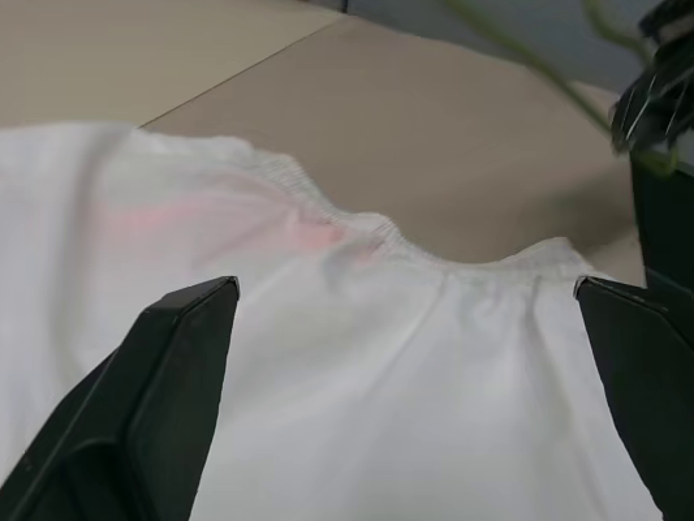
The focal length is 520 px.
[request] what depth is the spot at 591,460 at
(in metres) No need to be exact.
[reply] 0.21 metres.
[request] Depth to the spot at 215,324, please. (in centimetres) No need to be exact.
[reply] 9 centimetres.
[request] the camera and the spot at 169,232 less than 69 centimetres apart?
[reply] Yes.
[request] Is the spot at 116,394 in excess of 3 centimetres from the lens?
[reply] Yes.
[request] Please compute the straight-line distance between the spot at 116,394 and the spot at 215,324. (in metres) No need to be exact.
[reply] 0.03 metres.
